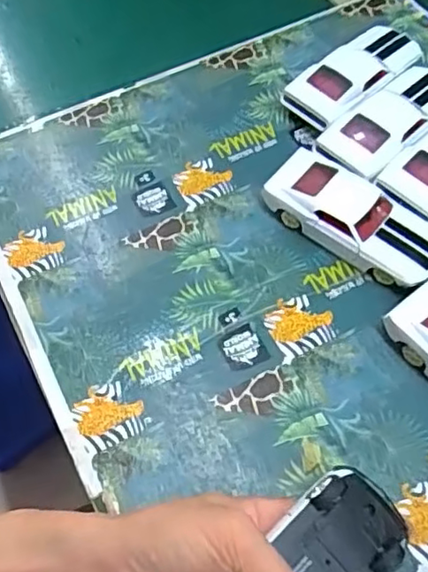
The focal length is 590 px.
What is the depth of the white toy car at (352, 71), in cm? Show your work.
Endpoints: (294, 114), (405, 33)
True size: about 11.5 cm
Size in pixels = sqrt((405 - 294)^2 + (114 - 33)^2) = 137 px
Distance = focal length * true size / size in pixels = 590 * 11.5 / 137 = 49.5 cm
